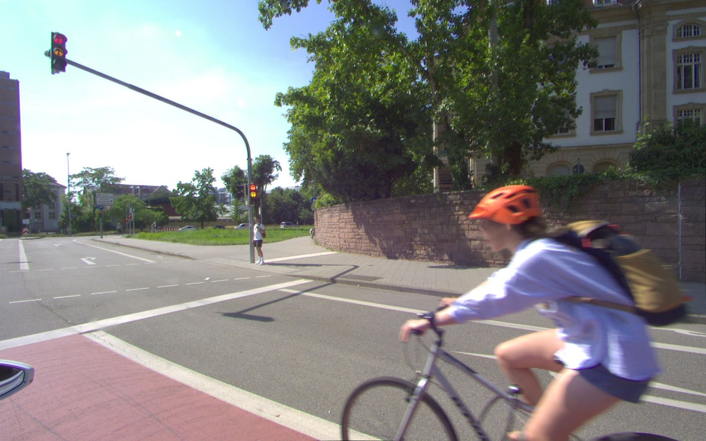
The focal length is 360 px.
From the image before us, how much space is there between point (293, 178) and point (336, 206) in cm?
2131

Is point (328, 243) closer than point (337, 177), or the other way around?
point (337, 177)

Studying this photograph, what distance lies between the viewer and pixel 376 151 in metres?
14.2

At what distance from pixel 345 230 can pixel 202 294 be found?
10.3 metres

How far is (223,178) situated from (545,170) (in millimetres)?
43181

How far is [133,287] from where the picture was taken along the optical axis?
9077 millimetres

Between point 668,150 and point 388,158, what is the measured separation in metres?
8.62

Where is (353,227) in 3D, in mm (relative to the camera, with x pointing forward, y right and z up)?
(17012, 22, -21)

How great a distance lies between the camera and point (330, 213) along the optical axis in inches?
783

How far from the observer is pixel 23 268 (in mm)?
13419

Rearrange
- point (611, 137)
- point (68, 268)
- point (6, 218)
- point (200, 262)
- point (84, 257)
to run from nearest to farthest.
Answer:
1. point (68, 268)
2. point (200, 262)
3. point (84, 257)
4. point (611, 137)
5. point (6, 218)

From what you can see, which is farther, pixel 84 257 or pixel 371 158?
pixel 84 257

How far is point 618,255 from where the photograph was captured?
4.49 ft

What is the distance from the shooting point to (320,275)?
1068cm

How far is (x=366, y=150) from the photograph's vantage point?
1495 centimetres

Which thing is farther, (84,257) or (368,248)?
(84,257)

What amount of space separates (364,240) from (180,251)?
1106 cm

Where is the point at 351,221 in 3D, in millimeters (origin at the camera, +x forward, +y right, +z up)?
(17200, -79, 243)

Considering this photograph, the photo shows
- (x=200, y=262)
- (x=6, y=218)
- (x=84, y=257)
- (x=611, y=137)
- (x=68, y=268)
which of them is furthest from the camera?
(x=6, y=218)

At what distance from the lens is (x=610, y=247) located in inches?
54.4

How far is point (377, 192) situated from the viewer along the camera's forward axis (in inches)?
638

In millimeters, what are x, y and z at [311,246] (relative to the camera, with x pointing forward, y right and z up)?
(22145, -2588, -1113)

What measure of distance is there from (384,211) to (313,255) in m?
4.21
